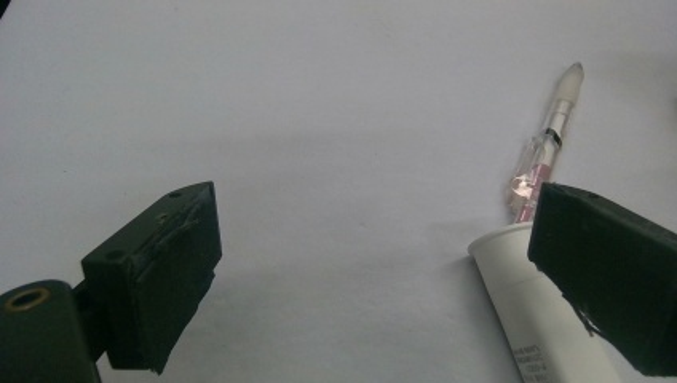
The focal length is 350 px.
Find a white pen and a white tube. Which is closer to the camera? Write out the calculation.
White pen: at (537, 161), depth: about 16.1 cm
White tube: at (561, 355), depth: about 10.0 cm
Comparison: 10.0 < 16.1
Answer: white tube
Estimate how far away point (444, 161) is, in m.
0.163
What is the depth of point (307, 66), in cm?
18.9
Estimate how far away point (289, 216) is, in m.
0.135
